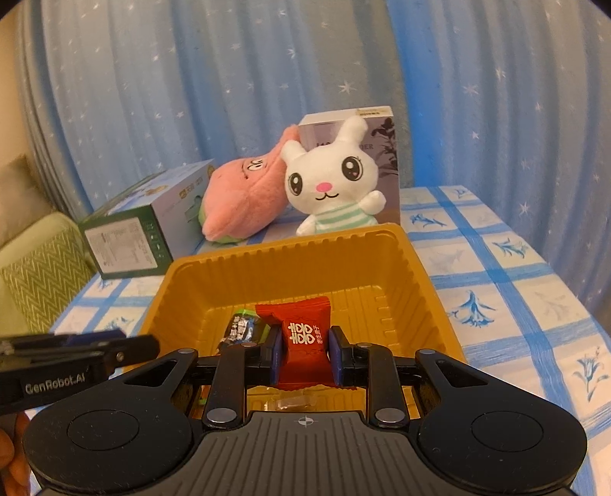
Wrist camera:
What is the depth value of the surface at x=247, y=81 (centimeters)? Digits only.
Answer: 59.4
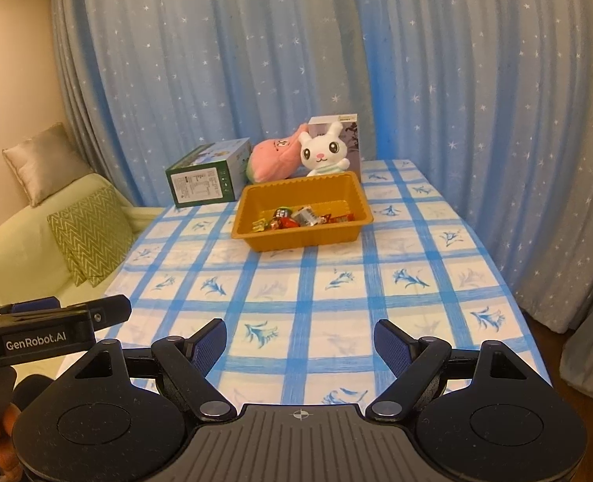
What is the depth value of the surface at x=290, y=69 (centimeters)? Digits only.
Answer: 92.3
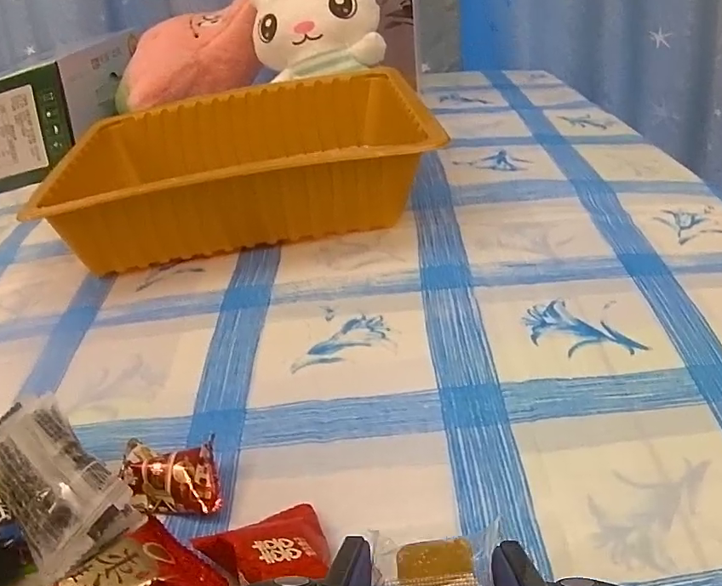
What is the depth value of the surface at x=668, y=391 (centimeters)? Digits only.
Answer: 26.5
